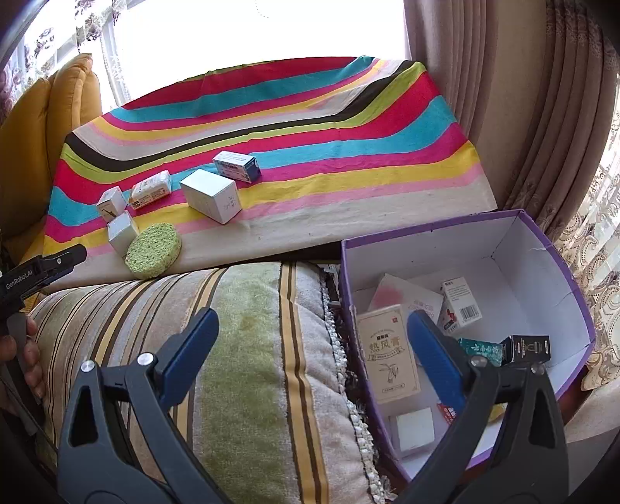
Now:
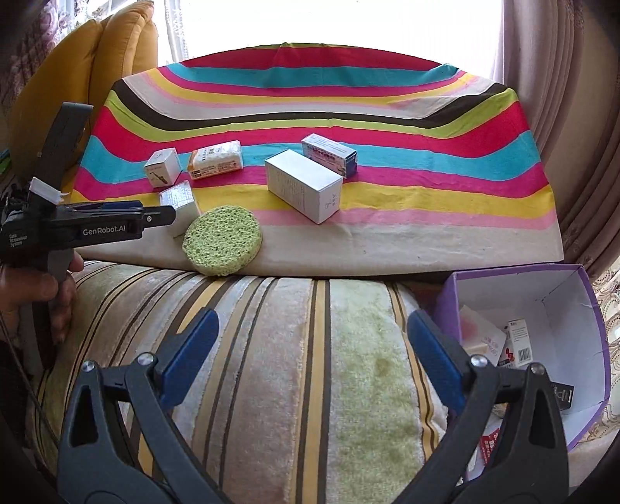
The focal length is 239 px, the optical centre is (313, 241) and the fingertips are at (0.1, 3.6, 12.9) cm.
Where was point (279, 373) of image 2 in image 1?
[168, 331]
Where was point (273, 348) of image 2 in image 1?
[168, 315]
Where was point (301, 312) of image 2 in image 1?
[194, 290]
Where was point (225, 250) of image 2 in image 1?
[152, 256]
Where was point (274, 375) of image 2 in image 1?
[165, 333]
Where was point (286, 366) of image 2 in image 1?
[173, 326]
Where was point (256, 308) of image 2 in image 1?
[165, 292]
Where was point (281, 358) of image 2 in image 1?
[172, 321]
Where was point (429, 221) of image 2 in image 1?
[325, 201]
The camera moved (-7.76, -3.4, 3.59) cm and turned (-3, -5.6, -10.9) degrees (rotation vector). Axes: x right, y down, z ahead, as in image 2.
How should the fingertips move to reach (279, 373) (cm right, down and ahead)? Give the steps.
Same point in image 1: (168, 331)
Lens distortion: too large to triangulate
Depth: about 11.1 cm
Right of the camera: about -1.8 cm
Down from the camera: about 6.9 cm
From the fingertips = (right, down, depth) - fingertips = (-1.8, 6.9, 11.1) - (0.1, 3.6, 12.9) = (-1.9, 3.3, -1.8) cm
Between the fingers? no
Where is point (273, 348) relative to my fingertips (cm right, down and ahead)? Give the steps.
Same point in image 1: (168, 315)
Lens distortion: too large to triangulate
Depth: about 12.4 cm
Right of the camera: about -2.3 cm
Down from the camera: about 6.1 cm
From the fingertips = (right, down, depth) - fingertips = (-2.3, 6.1, 12.4) - (0.1, 3.6, 12.9) = (-2.4, 2.5, -0.5) cm
Between the fingers? no
